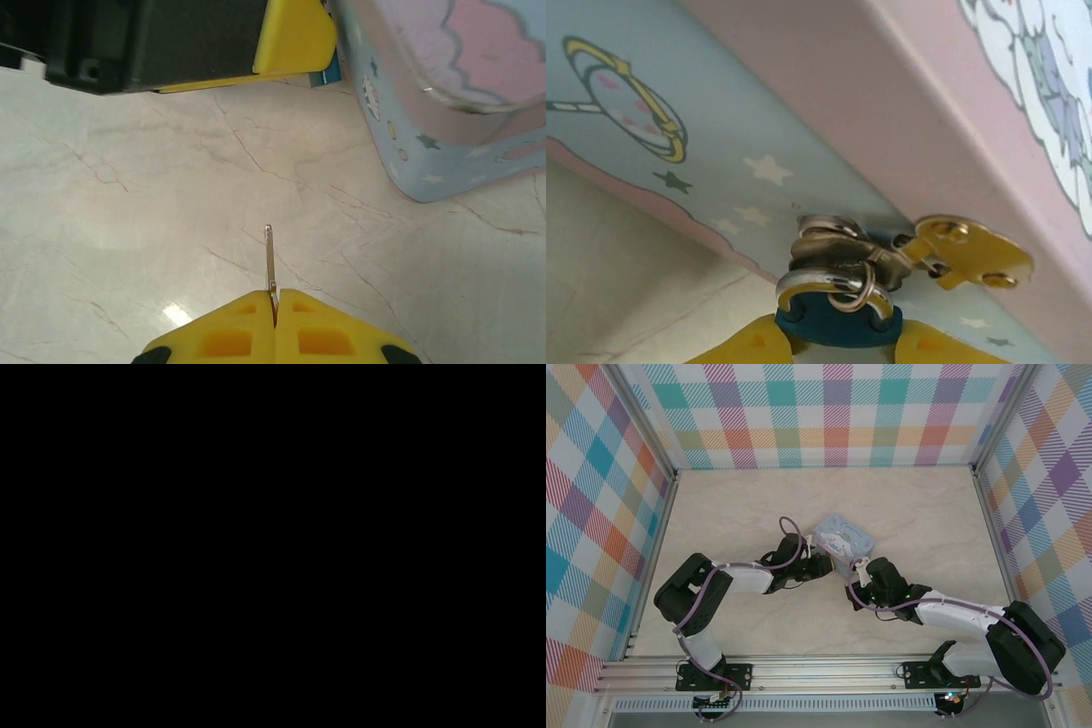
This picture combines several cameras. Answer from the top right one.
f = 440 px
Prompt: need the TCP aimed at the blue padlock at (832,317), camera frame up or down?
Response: up

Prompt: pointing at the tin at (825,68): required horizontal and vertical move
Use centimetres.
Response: 0.3 cm left, 6.2 cm up

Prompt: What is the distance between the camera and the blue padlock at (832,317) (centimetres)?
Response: ~8.0 cm

